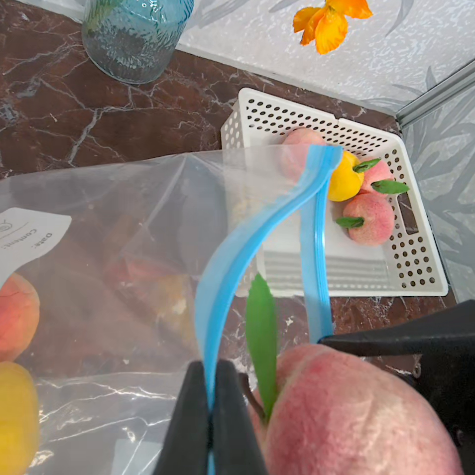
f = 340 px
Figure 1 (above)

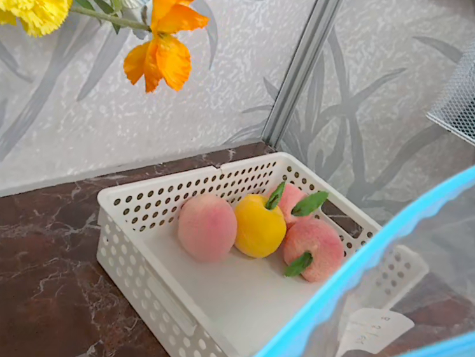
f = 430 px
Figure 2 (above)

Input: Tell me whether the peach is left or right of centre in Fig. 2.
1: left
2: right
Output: 2
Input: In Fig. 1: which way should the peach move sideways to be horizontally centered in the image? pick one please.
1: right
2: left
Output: 2
